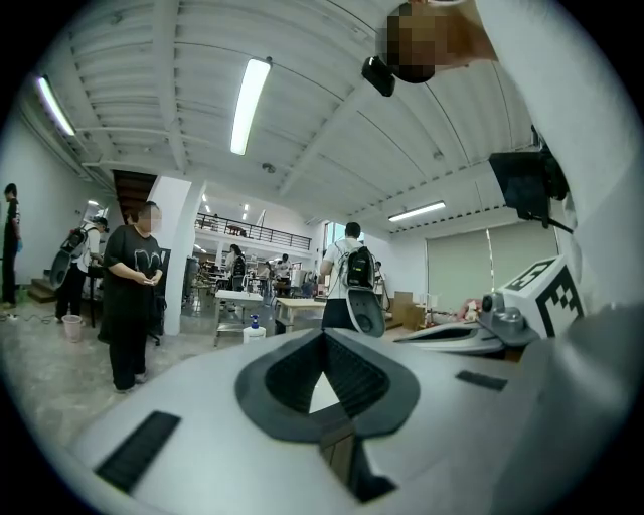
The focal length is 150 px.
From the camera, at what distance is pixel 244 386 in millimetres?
44

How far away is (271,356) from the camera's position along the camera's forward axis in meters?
0.066

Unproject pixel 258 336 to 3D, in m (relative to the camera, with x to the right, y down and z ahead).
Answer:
(-0.251, 0.312, 0.515)

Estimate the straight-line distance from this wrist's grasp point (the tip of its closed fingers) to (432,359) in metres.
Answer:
0.070

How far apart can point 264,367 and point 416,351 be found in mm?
76

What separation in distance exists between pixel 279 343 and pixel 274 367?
0.023m

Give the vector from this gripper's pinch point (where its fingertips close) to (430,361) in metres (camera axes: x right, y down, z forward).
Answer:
(0.043, -0.002, -0.055)

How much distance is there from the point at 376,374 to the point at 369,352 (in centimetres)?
1.4

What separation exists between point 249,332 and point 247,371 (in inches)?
22.92

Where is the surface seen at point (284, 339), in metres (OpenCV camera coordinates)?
(-0.025, 0.053, 0.087)

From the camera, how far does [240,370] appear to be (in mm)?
52

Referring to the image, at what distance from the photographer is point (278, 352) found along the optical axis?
0.070 metres

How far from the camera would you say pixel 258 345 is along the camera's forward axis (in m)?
0.076

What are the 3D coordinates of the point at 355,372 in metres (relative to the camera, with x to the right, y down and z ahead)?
(0.017, 0.063, 0.069)

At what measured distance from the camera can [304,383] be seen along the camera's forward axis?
76 millimetres

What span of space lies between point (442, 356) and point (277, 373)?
0.082 metres

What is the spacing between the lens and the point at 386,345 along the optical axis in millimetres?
77

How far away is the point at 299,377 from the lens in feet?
0.241

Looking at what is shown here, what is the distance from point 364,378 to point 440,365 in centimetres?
3.7

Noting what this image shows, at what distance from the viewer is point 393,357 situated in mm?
64
